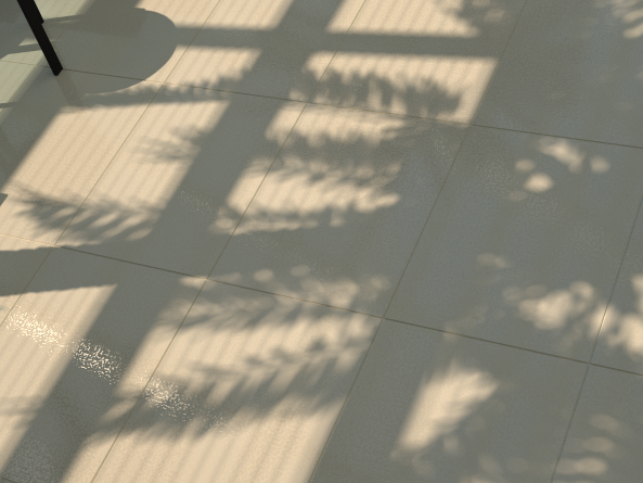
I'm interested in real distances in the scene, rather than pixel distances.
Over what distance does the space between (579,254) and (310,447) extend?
134 cm

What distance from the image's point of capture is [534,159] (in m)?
4.25

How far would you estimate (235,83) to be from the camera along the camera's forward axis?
4.97 metres

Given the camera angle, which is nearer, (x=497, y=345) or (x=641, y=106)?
(x=497, y=345)

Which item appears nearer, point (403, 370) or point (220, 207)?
point (403, 370)

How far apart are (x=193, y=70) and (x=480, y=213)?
72.6 inches

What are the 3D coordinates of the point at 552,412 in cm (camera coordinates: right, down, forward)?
(84, 62, 339)

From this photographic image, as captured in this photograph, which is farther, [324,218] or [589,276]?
[324,218]

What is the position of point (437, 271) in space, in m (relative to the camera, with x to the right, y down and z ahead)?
(0.48, 0.13, 3.93)

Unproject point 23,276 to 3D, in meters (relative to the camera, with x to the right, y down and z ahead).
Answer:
(-1.37, 0.16, 4.34)

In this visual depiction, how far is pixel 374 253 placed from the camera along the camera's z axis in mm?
4052

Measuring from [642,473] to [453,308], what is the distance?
987mm

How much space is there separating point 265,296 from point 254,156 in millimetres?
857

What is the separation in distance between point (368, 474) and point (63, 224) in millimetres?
2036

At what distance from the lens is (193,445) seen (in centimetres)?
357

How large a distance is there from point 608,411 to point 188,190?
219 centimetres

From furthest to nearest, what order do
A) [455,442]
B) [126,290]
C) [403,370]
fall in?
[126,290] > [403,370] > [455,442]

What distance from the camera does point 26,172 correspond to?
4.82m

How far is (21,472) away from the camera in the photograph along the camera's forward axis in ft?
11.9

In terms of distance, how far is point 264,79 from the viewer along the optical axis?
4951 millimetres

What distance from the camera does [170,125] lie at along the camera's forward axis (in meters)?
4.85

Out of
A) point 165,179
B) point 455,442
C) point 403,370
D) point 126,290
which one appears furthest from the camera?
point 165,179

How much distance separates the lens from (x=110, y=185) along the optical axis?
183 inches
